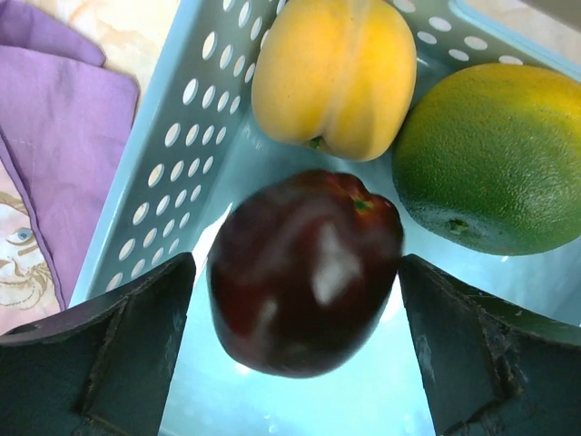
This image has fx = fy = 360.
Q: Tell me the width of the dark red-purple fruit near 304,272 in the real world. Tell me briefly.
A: I'd put it at 7.0 cm.
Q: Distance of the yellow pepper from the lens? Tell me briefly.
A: I'd say 11.4 cm.
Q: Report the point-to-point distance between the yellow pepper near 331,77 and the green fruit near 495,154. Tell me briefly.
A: 5.7 cm or so.
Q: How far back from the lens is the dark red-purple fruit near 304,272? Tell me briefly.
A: Approximately 11.5 cm.
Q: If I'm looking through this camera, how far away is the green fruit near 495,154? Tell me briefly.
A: Roughly 10.9 cm.
